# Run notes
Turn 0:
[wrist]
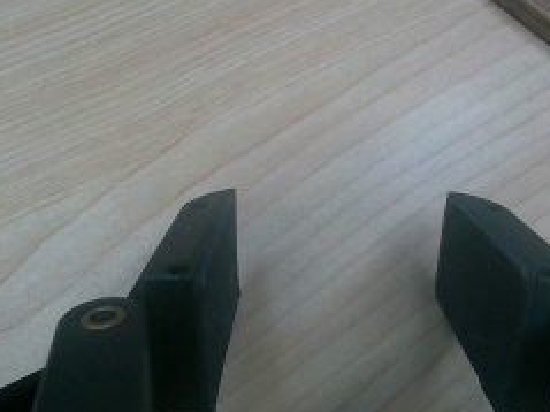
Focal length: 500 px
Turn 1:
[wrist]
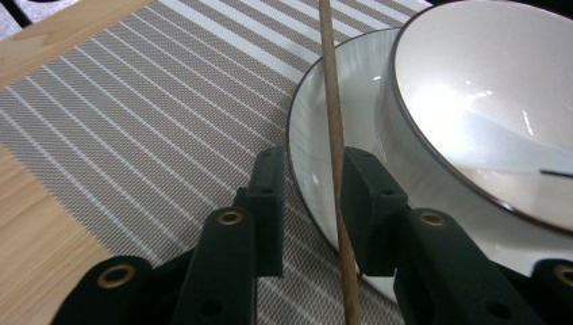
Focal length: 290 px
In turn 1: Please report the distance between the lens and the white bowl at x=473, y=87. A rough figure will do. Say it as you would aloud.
fifteen centimetres
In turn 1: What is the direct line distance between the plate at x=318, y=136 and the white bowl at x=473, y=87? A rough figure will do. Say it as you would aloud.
eight centimetres
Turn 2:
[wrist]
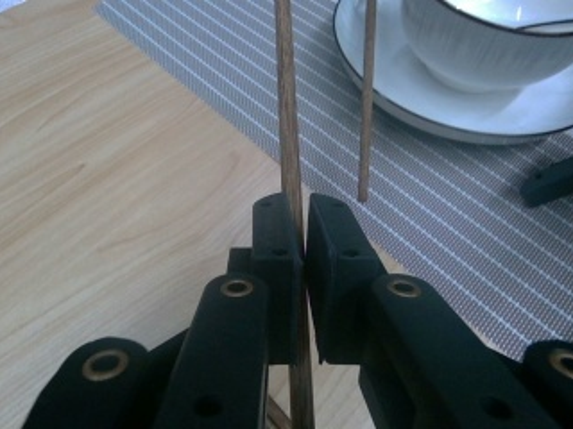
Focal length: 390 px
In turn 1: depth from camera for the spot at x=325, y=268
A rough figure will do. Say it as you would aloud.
fifteen centimetres
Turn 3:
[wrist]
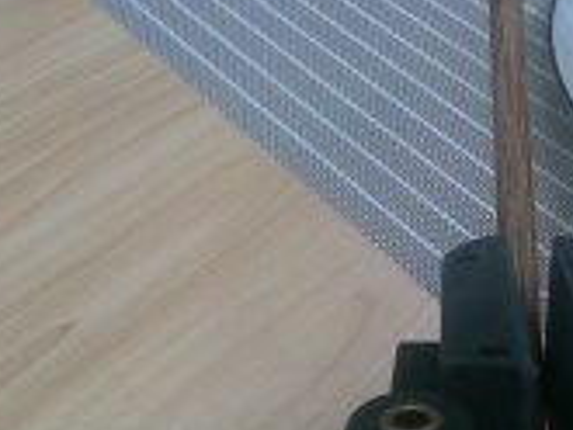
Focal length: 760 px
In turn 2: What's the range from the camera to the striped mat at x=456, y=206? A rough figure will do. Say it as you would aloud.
twenty-three centimetres
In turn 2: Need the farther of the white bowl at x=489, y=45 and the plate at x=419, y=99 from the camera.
the plate
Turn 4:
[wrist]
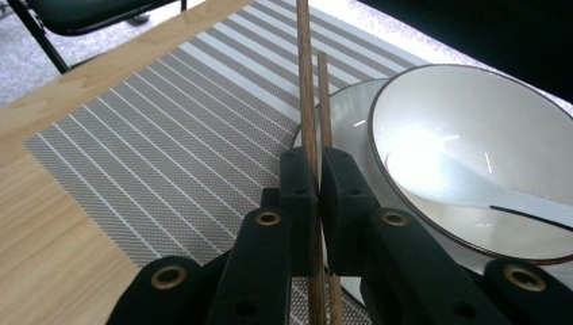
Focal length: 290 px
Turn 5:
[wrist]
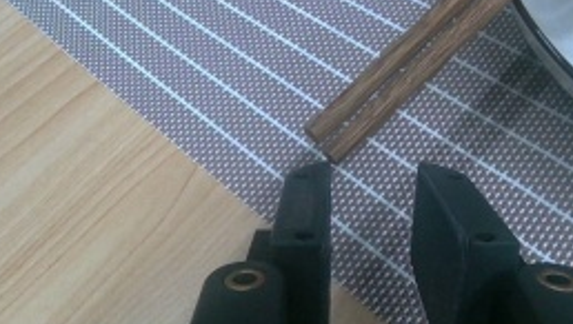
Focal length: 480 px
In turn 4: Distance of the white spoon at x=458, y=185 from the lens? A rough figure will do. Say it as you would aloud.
seventeen centimetres
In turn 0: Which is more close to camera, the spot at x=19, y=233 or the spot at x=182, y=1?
the spot at x=19, y=233
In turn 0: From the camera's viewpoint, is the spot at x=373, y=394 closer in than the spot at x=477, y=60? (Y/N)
Y
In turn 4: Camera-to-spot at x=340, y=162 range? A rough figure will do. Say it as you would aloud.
nine centimetres
